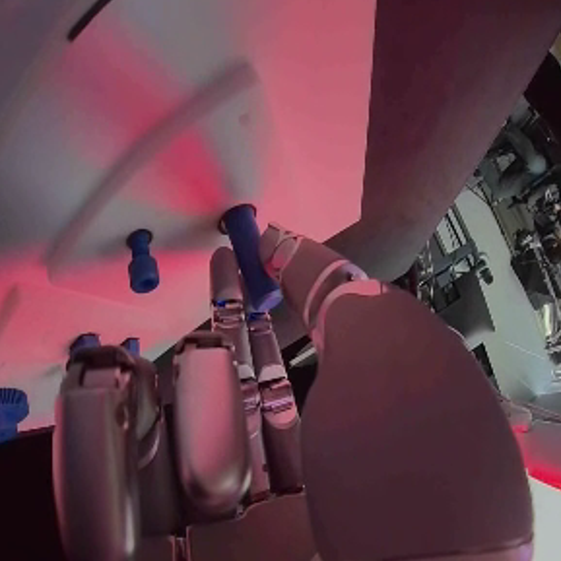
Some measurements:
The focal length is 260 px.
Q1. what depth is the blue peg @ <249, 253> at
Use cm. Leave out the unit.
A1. 12.9

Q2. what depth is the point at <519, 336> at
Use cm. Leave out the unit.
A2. 226.5

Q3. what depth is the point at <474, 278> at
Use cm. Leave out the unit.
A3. 130.0

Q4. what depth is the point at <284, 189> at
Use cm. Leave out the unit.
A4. 14.9

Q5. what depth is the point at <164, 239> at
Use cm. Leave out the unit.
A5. 12.4

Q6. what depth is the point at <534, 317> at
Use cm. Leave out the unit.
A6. 217.6

